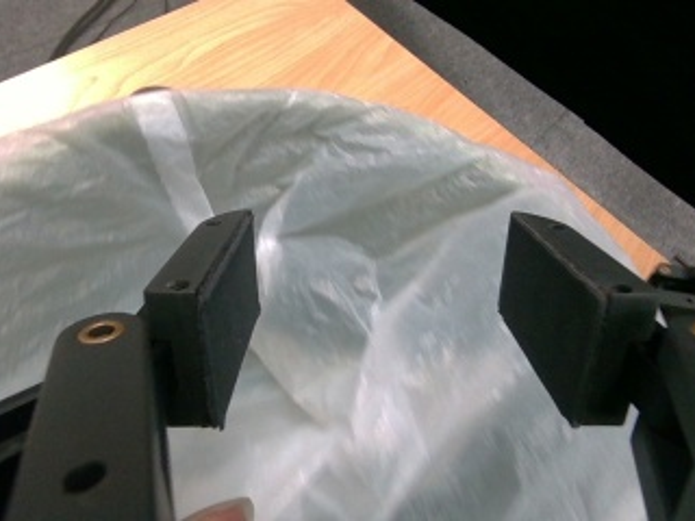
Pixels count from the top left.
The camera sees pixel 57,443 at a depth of 2.1 inches.
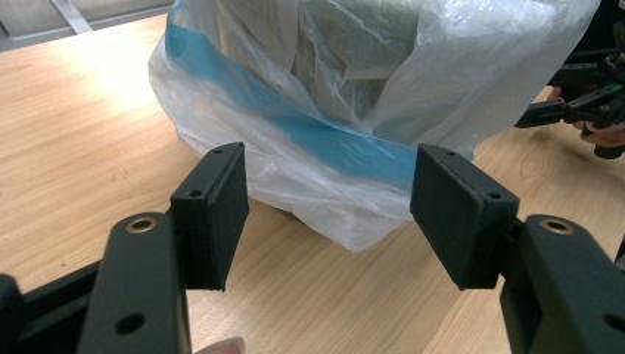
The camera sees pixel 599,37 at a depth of 13.3 inches.
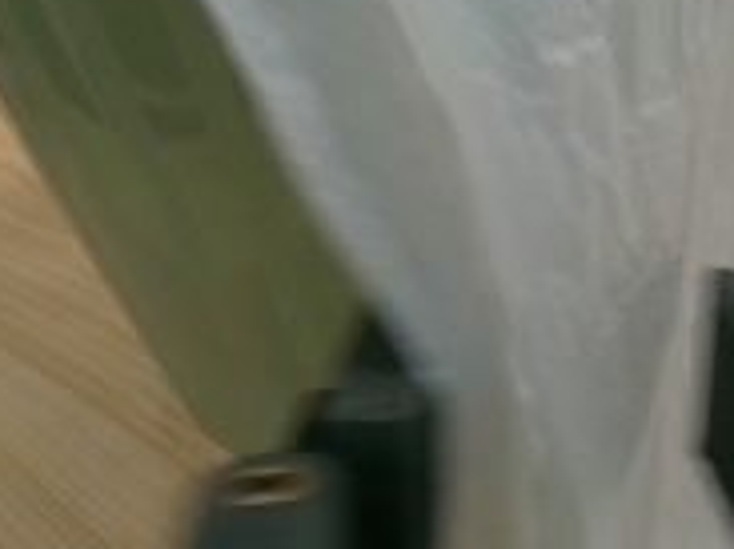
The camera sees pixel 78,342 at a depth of 12.0 inches.
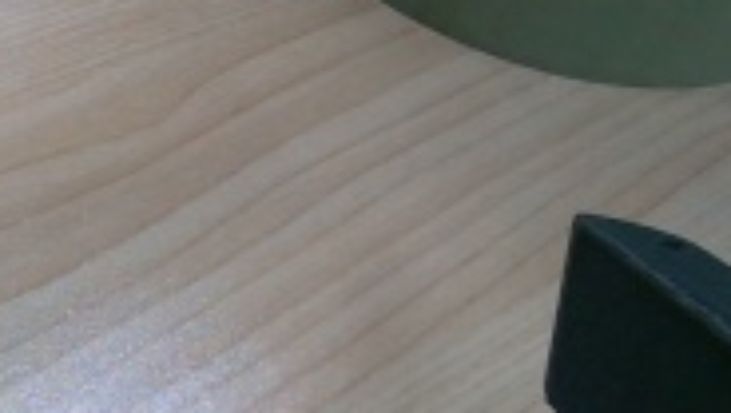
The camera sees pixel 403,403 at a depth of 5.8 inches.
